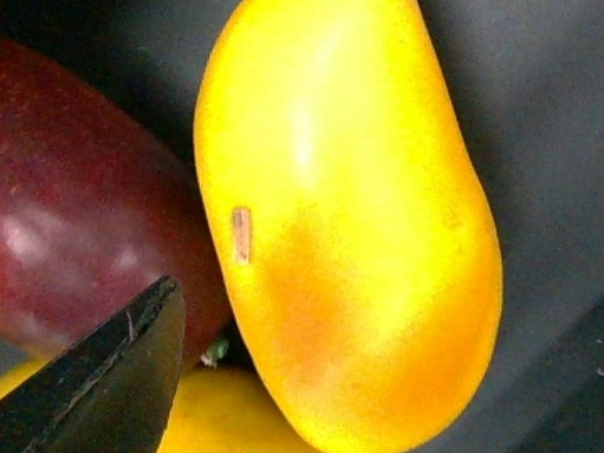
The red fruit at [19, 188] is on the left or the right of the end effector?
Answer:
left
